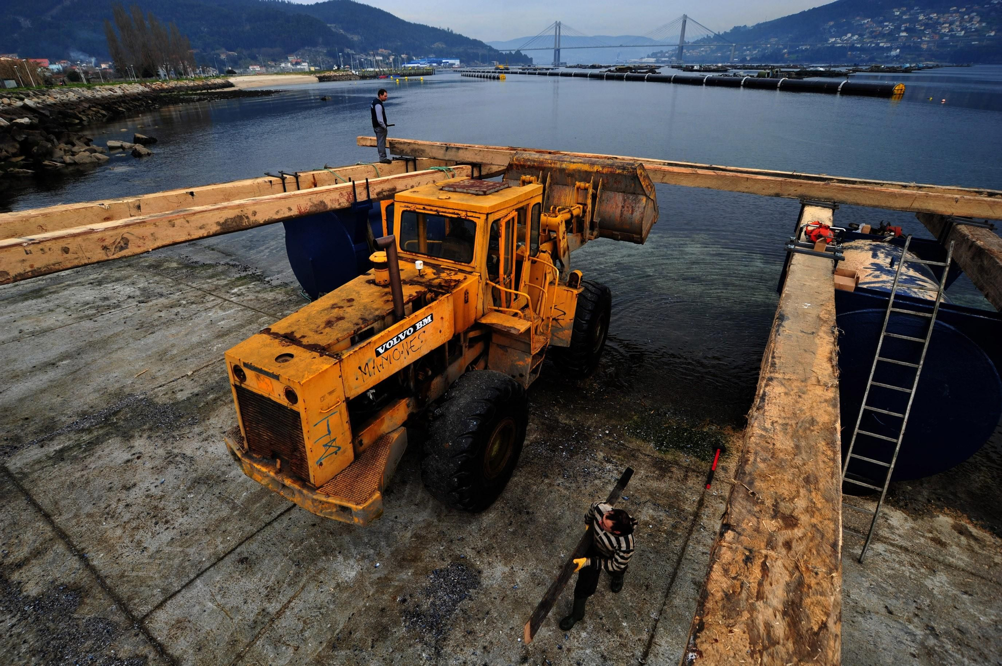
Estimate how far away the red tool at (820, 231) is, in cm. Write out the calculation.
Edges: (803, 232), (834, 232)
Physical size across the view ~ 38.7 cm
Size in pixels = 834 - 803 = 31 px
Focal length ~ 490 px
Distance from the camera = focal length * physical size / size in pixels = 490 * 38.7 / 31 = 611.7 cm
